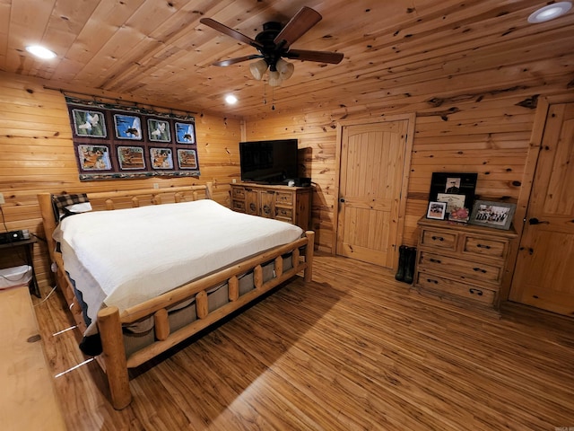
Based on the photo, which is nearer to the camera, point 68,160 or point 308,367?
point 308,367

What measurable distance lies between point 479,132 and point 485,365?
2.29 m

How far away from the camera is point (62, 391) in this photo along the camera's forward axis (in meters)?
1.64

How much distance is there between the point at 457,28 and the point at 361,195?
221 centimetres

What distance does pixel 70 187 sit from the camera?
122 inches

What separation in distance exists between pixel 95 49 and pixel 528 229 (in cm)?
448

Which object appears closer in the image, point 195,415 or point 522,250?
point 195,415

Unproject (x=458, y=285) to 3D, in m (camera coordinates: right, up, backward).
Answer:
(1.86, -0.76, -2.66)

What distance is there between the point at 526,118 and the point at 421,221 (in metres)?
1.39

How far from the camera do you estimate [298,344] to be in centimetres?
209

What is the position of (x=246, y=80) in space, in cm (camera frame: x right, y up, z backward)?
(-47, 156, -284)

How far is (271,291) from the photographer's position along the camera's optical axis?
2.92m

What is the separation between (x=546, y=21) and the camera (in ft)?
5.40

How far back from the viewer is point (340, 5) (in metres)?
1.52

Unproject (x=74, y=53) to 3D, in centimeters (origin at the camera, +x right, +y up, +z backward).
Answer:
(-188, 144, -218)

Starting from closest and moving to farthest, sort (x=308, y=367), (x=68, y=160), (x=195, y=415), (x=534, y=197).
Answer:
(x=195, y=415), (x=308, y=367), (x=534, y=197), (x=68, y=160)

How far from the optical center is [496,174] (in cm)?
266

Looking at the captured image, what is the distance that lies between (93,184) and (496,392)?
4606 mm

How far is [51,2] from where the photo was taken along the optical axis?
1497 mm

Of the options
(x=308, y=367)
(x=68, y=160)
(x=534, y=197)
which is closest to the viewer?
(x=308, y=367)

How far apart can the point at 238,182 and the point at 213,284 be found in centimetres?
322

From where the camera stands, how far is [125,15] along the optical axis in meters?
1.64

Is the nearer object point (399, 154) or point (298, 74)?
point (298, 74)
